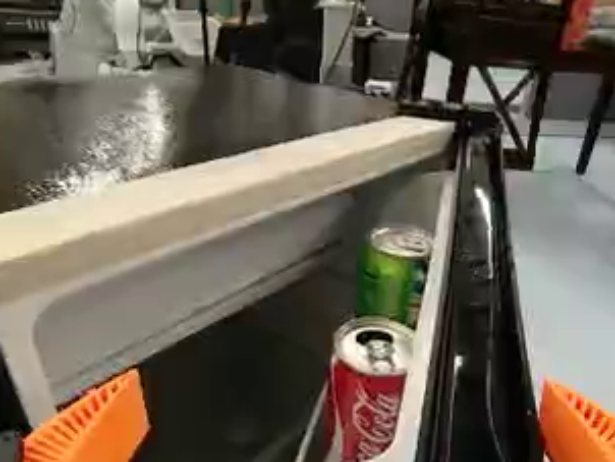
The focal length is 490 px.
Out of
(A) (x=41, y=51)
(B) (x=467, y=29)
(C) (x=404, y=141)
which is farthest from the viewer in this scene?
(A) (x=41, y=51)

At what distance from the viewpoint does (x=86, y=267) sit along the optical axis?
239mm

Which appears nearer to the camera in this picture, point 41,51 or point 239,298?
point 239,298

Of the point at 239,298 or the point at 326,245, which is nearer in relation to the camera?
the point at 239,298

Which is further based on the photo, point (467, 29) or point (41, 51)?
point (41, 51)

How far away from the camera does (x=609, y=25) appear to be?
2079 mm

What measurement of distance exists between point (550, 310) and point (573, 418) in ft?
5.39

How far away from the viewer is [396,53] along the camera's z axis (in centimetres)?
316.4

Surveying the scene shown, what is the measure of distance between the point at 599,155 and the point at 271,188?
3718 millimetres

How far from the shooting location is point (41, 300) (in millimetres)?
229

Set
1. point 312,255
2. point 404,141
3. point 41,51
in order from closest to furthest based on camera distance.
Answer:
point 404,141
point 312,255
point 41,51

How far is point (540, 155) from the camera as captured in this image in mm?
3306

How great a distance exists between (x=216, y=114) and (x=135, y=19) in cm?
216.5

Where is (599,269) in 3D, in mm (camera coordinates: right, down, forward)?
(1171, 156, 1861)

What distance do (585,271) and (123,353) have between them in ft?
6.30

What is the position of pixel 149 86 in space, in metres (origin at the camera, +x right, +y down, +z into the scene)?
(-0.166, -0.151, 0.550)

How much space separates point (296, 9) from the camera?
254.2 cm

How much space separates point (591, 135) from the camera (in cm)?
292.0

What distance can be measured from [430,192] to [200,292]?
25.6 centimetres

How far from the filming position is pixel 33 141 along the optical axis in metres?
0.36

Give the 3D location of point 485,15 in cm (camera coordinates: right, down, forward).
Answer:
(71.3, -85.3, 198.7)

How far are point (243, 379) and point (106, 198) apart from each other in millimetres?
517

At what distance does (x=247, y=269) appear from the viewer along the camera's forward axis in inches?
17.75
